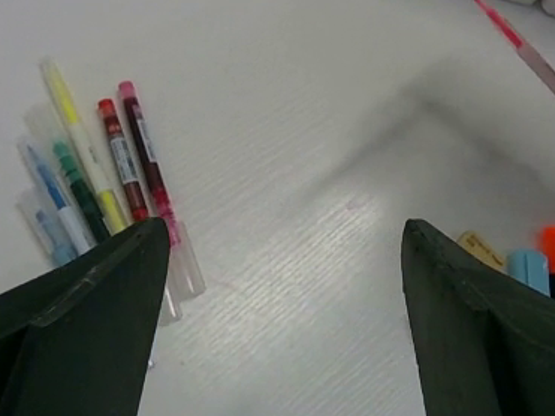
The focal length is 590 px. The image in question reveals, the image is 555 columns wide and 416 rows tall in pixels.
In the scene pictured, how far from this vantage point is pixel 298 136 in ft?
1.25

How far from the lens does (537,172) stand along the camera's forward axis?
405 millimetres

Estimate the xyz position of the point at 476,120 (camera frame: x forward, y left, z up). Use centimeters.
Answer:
(41.1, -14.3, 6.3)

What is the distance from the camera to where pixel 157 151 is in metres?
0.36

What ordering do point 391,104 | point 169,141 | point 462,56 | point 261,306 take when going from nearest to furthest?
point 261,306 → point 169,141 → point 391,104 → point 462,56

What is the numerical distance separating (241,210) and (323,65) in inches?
4.86

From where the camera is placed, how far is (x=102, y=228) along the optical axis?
1.091ft

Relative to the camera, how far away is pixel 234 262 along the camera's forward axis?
345 mm

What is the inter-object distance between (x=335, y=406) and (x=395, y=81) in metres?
0.22

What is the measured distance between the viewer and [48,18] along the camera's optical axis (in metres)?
0.38

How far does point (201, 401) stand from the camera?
1.041 feet

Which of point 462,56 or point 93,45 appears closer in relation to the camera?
point 93,45

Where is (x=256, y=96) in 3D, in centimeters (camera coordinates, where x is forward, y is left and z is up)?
(38.5, 1.4, 7.4)

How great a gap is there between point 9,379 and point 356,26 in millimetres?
388

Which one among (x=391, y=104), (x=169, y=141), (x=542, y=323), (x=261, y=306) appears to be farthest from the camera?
(x=391, y=104)

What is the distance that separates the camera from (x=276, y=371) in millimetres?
329

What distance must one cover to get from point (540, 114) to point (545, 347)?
0.40 meters

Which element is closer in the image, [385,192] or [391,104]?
[385,192]

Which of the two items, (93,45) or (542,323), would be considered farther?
(93,45)

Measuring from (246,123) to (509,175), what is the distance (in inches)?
7.32

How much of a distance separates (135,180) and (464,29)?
0.27 m

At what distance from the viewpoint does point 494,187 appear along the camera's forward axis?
0.39 metres

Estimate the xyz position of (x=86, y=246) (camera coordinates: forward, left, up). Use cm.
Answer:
(32.6, 10.4, -2.0)
